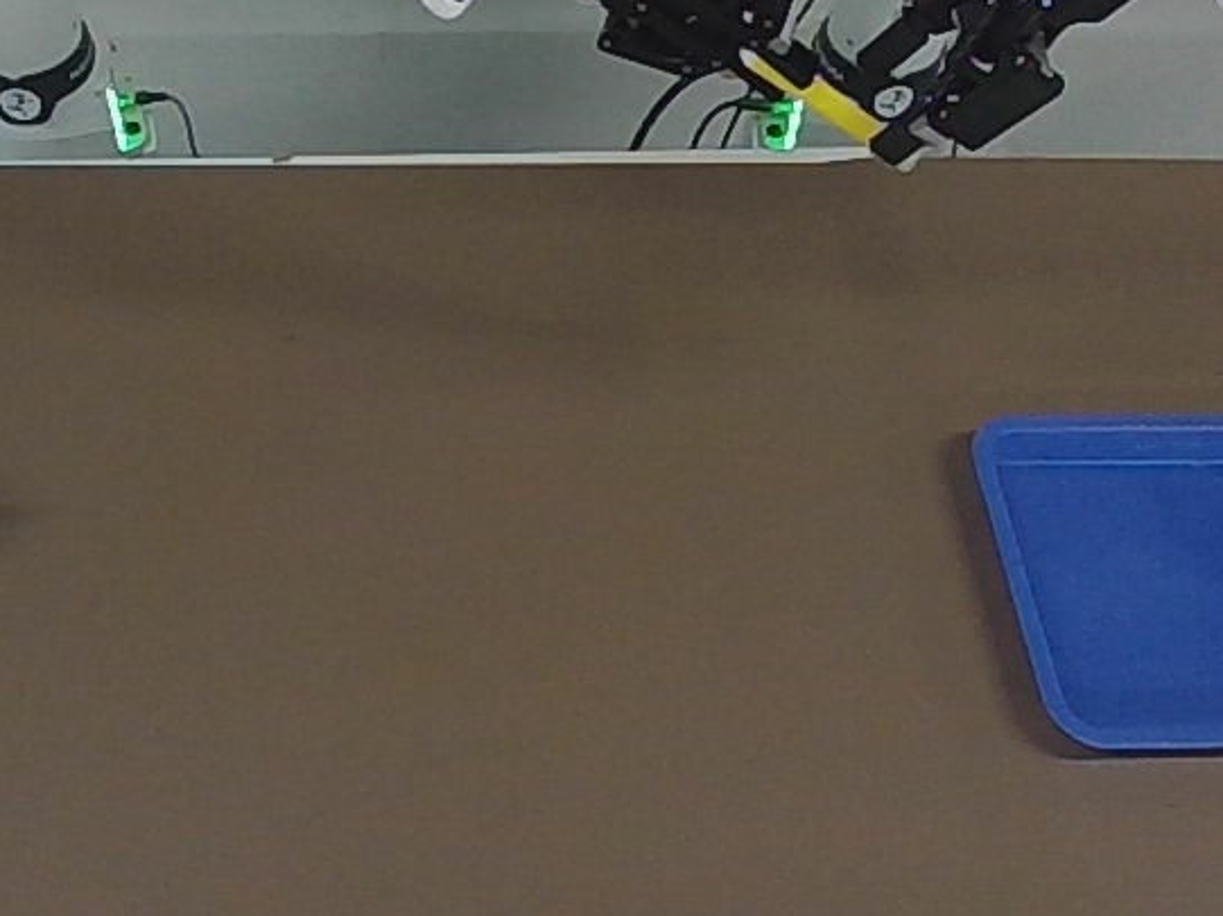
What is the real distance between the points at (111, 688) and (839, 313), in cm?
64.7
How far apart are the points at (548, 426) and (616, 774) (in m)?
0.284
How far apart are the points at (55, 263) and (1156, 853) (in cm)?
93.3
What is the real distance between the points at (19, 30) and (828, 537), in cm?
81.8
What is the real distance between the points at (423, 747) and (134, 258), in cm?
50.1
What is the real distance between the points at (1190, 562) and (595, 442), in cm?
44.1
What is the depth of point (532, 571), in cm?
100.5
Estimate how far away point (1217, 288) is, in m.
1.173
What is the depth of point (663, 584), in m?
0.997
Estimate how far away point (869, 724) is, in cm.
94.1
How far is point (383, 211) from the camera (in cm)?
120.9
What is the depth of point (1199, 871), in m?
0.883
